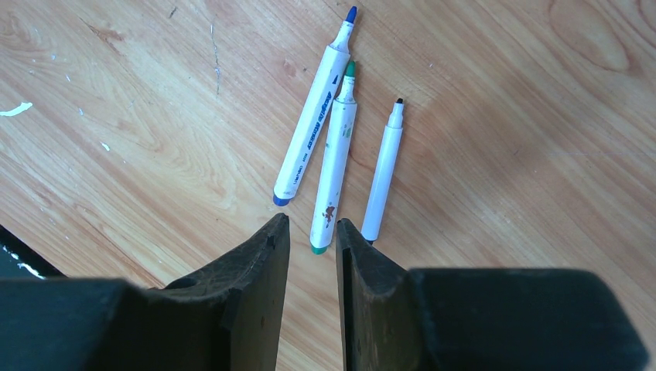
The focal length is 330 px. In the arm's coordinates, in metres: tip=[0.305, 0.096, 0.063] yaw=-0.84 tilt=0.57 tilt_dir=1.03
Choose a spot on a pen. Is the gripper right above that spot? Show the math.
Pen: pixel (345, 106)
Where the gripper would land: (328, 192)
Offset right in the image ≈ 0.010 m
Offset up in the image ≈ 0.047 m
Image right, in the arm's axes = (cos(yaw), sin(yaw)) = (cos(-0.84), sin(-0.84)) = (0.667, -0.745)
Image up, in the arm's axes = (-sin(yaw), cos(yaw)) = (0.745, 0.667)
Move = offset right × image right + offset up × image up = 0.010 × (0.667, -0.745) + 0.047 × (0.745, 0.667) = (0.042, 0.024) m
Target = tip + move = (0.305, 0.096) + (0.042, 0.024) = (0.347, 0.120) m
Length of the move = √(0.042² + 0.024²) = 0.048 m
Lined up (within 0.02 m)? 0.048 ≥ 0.02, so no
